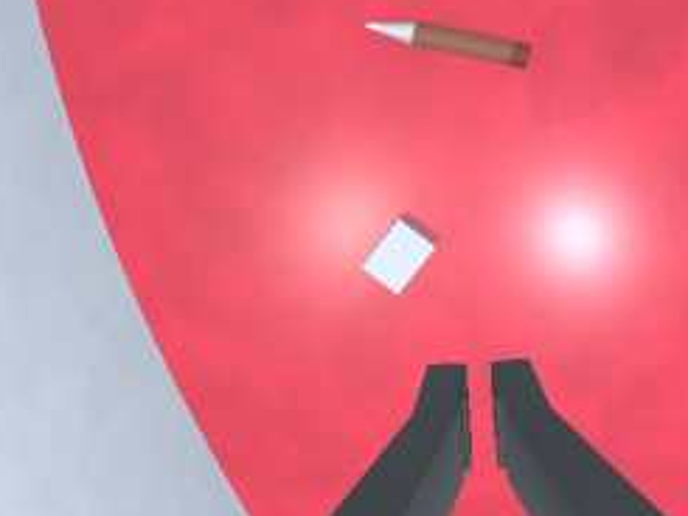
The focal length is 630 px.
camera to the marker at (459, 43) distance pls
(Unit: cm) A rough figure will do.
36 cm
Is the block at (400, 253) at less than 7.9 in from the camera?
no
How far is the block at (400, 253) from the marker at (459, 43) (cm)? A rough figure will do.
14 cm
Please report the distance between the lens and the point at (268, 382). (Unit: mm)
454 mm
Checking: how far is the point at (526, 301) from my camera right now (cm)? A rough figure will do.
41 cm
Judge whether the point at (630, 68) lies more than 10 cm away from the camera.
yes
